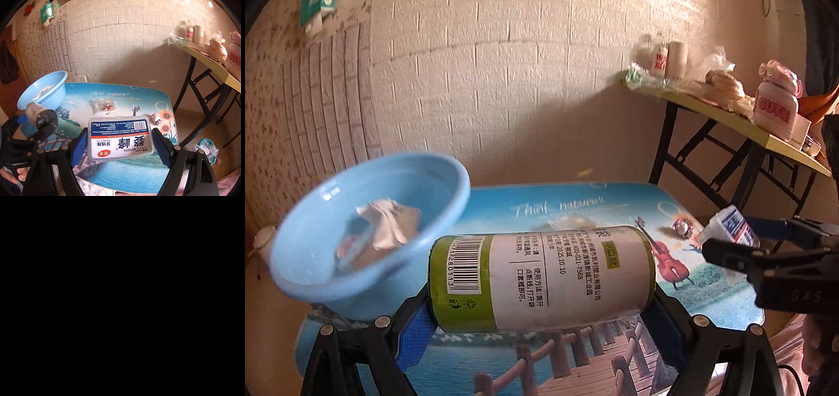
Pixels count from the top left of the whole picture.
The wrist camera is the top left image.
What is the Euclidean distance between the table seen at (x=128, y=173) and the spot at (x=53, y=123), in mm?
Estimated: 167 millimeters.
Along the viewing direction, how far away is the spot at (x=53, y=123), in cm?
It's 12.0 centimeters away.
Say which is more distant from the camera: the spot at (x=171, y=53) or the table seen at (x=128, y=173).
The spot at (x=171, y=53) is the farther one.
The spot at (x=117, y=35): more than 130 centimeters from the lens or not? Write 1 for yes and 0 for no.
0
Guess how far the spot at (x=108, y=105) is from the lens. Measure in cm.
Around 29.5 centimeters.
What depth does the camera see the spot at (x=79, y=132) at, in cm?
It's roughly 21.7 centimeters from the lens.
